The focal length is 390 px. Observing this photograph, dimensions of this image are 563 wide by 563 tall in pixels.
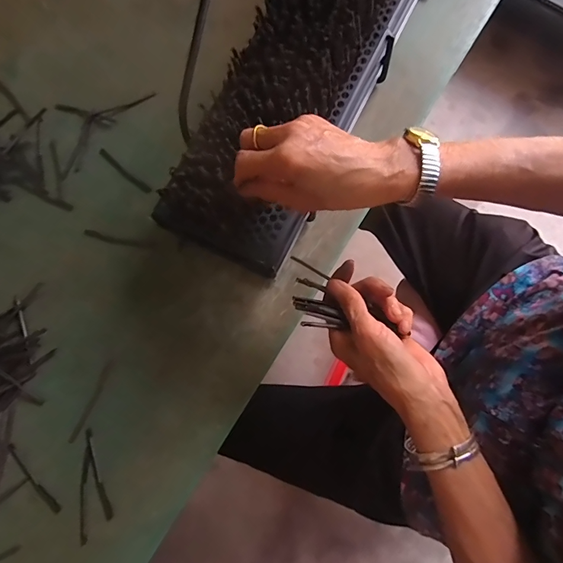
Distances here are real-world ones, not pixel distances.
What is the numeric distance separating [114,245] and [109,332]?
0.113 m

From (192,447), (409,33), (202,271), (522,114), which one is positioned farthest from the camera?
(522,114)

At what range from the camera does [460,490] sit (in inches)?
11.80

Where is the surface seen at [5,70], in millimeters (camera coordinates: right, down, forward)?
(-402, -307, 568)

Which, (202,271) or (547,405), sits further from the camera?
(202,271)

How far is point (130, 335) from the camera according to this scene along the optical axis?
18.68 inches

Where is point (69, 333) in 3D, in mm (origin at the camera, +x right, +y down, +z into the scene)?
(-258, 63, 474)

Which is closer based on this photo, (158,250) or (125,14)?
(158,250)

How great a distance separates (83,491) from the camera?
44.0 cm

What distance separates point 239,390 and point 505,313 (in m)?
0.330

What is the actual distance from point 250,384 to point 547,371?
0.297 m

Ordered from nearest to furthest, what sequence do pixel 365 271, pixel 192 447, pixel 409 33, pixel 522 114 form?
1. pixel 192 447
2. pixel 409 33
3. pixel 365 271
4. pixel 522 114

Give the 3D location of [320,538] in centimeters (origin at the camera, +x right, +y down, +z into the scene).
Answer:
(9.8, 64.0, 96.9)

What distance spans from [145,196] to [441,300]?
431mm

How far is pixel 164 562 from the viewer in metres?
0.887

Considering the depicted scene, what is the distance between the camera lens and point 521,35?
4.254ft

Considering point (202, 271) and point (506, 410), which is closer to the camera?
point (506, 410)

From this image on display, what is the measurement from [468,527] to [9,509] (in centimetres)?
47.7

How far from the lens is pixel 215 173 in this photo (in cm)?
38.9

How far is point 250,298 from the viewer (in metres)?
0.476

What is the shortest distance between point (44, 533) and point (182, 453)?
176 millimetres

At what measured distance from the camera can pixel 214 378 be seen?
0.459 meters

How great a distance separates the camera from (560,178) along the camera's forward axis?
0.324 meters
